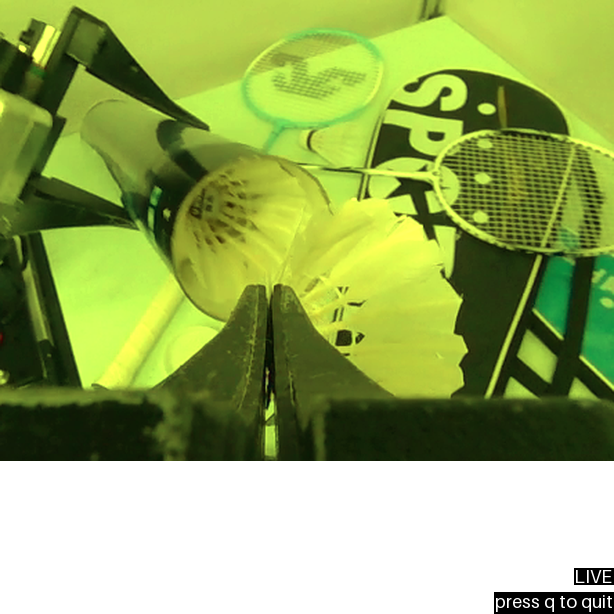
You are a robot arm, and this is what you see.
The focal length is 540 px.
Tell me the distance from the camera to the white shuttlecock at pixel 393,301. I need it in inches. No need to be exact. 6 in.
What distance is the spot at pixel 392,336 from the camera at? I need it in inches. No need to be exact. 6 in.
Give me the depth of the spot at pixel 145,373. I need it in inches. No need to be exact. 20 in.
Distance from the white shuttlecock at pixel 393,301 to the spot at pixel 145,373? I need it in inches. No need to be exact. 16 in.
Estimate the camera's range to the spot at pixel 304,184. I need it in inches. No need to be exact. 8 in.
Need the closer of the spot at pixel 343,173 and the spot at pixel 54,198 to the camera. The spot at pixel 54,198.
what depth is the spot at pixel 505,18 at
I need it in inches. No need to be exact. 32 in.
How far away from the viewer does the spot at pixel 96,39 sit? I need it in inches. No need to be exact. 10 in.
